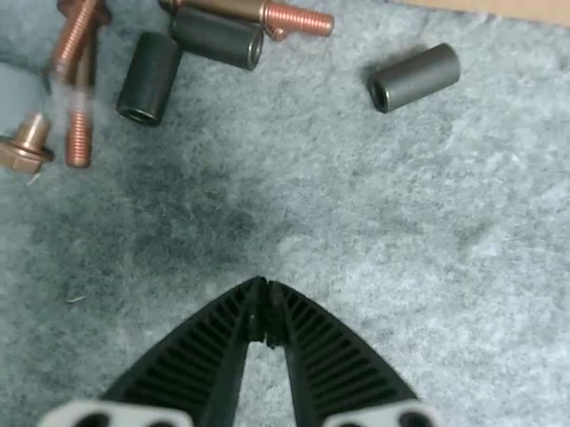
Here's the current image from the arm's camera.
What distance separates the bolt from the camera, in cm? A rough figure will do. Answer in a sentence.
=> Looking through the camera, the bolt is about 16 centimetres away.
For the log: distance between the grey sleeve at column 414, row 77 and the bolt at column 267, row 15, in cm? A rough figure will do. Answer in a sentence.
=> Measured point to point, the grey sleeve and the bolt are 6 centimetres apart.
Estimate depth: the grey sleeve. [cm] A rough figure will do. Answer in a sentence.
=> The grey sleeve appears at a camera distance of 16 centimetres.
